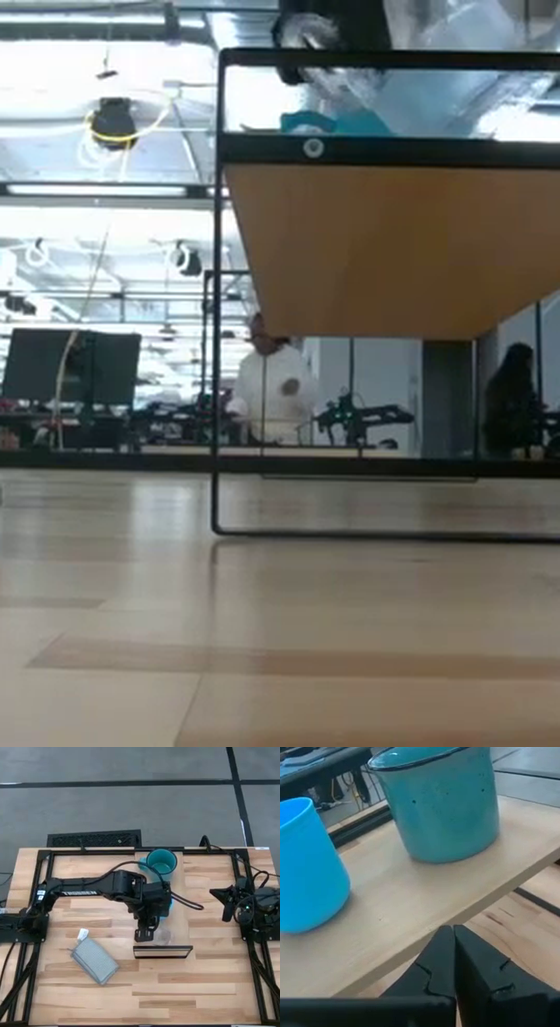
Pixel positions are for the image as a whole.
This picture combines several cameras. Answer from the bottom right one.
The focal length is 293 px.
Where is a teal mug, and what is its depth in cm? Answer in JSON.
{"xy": [442, 789], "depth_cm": 22.4}
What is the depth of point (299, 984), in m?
0.204
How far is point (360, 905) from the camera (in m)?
0.259
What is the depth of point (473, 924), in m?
0.400
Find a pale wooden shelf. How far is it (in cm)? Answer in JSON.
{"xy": [493, 870], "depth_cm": 24.3}
